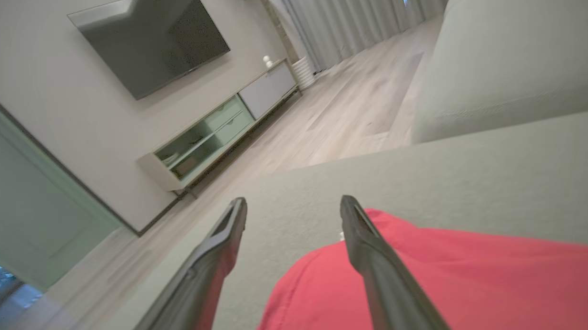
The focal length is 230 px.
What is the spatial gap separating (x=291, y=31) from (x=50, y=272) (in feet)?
13.188

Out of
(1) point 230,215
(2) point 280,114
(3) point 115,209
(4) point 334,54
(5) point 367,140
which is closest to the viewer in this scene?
(1) point 230,215

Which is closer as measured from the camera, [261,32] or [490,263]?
[490,263]

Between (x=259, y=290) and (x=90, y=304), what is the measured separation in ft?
5.996

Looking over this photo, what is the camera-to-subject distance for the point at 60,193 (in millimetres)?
1963

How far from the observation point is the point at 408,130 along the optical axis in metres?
1.089

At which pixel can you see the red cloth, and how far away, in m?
[437,285], 0.124 m

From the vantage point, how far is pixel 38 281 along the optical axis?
5.843 ft

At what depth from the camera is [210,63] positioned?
2.553 m

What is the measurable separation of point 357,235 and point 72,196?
9.146 feet

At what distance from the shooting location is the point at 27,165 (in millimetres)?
1832

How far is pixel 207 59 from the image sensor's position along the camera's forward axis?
2.430 meters

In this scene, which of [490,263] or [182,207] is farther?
[182,207]

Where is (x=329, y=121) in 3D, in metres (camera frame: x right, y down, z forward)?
(0.263, -0.315, 1.754)

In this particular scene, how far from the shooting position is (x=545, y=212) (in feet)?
0.509

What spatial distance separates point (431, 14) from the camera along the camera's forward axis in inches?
111.63

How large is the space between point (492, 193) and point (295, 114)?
2369 millimetres

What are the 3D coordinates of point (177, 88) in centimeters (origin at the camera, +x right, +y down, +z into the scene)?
(-110.3, -72.2, 224.9)
